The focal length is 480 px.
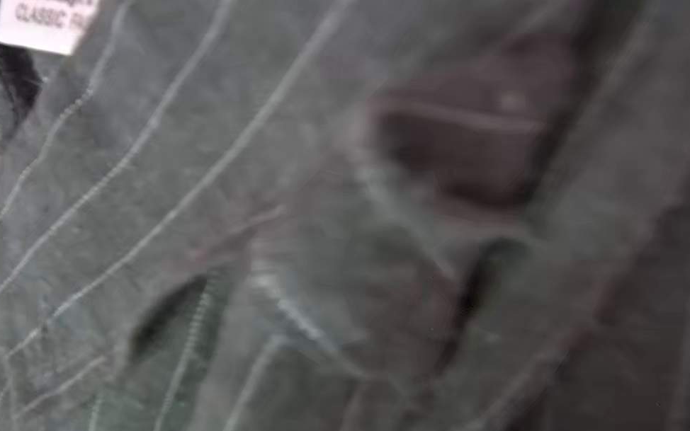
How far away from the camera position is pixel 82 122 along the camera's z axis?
0.08 meters

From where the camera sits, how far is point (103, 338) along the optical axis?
7.9cm

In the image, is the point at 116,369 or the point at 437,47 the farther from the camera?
the point at 116,369

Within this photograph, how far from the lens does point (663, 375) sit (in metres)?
0.07

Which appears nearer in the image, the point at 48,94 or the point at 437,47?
the point at 437,47

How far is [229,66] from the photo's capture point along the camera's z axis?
62mm

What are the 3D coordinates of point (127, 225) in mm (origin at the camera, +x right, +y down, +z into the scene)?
(-36, 2, 75)

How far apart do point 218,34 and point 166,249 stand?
31mm

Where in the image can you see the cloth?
[242, 199]

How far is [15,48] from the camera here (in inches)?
3.78

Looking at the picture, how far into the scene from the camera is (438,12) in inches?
2.03

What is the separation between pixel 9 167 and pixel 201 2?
0.193ft

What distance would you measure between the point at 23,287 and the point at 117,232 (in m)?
0.03

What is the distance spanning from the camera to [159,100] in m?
0.07

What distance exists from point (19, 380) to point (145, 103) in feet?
0.23

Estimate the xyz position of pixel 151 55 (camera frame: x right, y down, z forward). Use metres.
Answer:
(-0.028, -0.022, 0.068)

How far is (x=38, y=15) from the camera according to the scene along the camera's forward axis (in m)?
0.09
